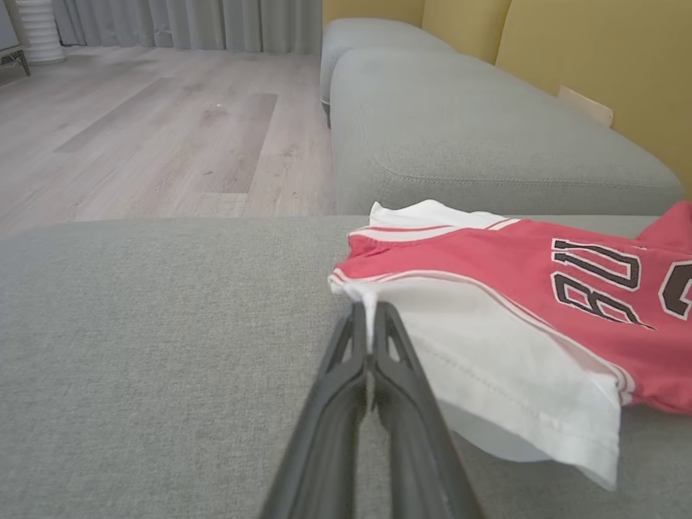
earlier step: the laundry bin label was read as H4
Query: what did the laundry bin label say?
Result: the laundry bin label said H4.
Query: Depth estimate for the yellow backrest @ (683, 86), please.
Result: About 63.9 cm.
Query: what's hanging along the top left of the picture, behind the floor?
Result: it's a grey curtain.
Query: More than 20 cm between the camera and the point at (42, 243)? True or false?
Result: True.
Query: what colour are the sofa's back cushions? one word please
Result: yellow
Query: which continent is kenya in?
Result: africa
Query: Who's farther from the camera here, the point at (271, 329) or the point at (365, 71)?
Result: The point at (365, 71).
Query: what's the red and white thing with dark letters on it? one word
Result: jersey
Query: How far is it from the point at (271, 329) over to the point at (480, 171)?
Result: About 43.7 cm.
